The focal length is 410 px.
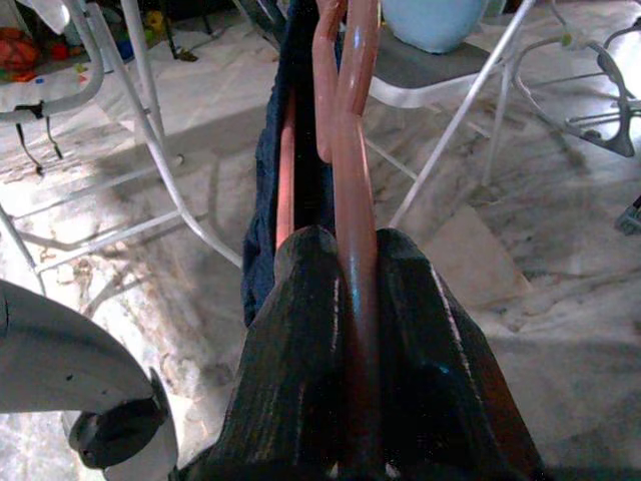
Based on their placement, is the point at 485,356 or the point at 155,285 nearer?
the point at 485,356

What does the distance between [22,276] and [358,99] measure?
1.185 meters

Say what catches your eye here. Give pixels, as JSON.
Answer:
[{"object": "pink hanger bar", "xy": [351, 251]}, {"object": "navy garment", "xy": [265, 190]}]

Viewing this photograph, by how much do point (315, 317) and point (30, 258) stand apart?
1.127 metres

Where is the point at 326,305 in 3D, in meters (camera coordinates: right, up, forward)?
(0.001, -0.011, 0.063)

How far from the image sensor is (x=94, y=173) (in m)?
1.309

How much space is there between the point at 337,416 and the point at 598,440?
3.046 ft

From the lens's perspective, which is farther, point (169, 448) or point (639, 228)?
point (639, 228)

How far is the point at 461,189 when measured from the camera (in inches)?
48.17

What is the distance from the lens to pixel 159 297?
3.182ft

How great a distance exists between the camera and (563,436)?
2.473 feet

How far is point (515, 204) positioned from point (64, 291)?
1.232 meters

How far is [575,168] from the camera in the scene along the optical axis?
1.291 m

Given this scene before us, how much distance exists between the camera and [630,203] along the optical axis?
1178 mm

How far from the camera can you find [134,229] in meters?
0.934

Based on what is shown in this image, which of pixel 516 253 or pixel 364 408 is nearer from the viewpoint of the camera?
pixel 364 408

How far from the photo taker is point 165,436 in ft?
1.482

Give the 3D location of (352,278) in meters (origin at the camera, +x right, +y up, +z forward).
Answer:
(0.006, -0.008, 0.073)
